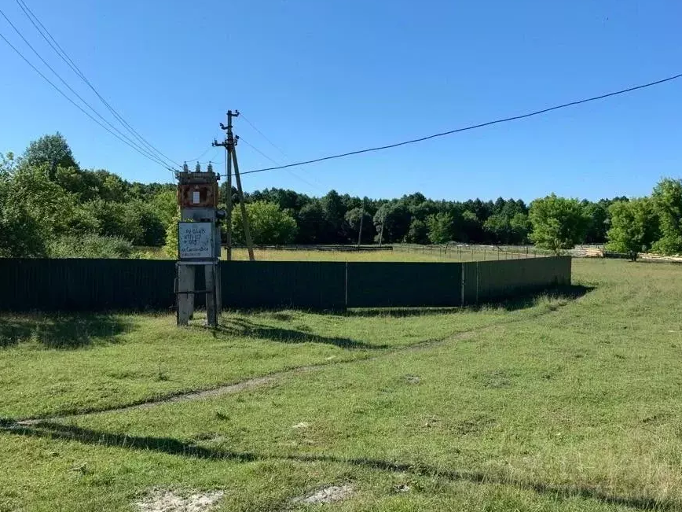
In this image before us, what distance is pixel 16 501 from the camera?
167 inches

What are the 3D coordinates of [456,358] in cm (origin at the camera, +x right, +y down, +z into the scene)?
(221, 196, 1128)

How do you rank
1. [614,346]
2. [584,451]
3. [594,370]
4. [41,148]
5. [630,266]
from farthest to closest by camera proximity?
[41,148]
[630,266]
[614,346]
[594,370]
[584,451]

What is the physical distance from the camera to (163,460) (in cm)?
528

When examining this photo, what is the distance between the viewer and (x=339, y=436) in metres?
6.15

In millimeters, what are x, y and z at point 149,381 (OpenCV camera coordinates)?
(-2898, 1897, 9121)

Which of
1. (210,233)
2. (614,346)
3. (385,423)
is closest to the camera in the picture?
(385,423)

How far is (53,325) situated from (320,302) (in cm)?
790

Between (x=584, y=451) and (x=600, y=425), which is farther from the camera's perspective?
(x=600, y=425)

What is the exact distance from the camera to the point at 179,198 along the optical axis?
15261 millimetres

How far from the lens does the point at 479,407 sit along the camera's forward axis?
7.52 metres

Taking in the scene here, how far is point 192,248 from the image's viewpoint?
15.2 m

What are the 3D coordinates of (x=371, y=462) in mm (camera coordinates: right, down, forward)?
(264, 1792, 5140)

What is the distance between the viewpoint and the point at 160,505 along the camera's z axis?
165 inches

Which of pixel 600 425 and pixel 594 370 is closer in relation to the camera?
pixel 600 425

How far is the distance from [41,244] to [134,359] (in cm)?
911

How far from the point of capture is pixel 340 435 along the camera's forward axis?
6210 mm

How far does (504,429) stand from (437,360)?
4.53m

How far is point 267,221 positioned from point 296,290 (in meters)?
59.3

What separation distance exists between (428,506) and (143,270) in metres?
16.2

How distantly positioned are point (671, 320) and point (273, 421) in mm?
14879

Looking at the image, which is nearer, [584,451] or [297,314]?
[584,451]

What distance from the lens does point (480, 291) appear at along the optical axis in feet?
71.6
